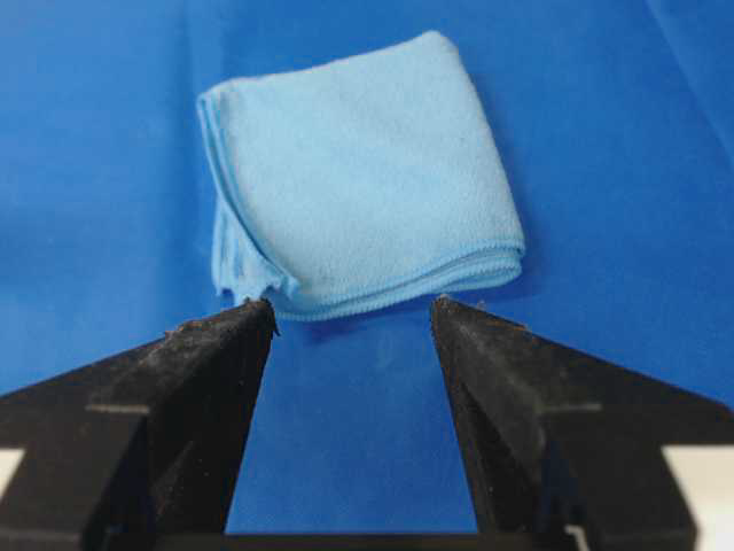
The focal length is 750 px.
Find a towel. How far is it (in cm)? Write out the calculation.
Location: (361, 172)
Endpoints: (214, 218), (496, 150)
Size in pixels = sqrt((496 - 214)^2 + (218 - 150)^2) = 290 px
True size ≈ 14.7 cm
Distance = focal length * true size / size in pixels = 750 * 14.7 / 290 = 38.0 cm
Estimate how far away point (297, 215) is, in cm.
37.0
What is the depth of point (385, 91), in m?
0.401
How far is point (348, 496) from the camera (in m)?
0.307
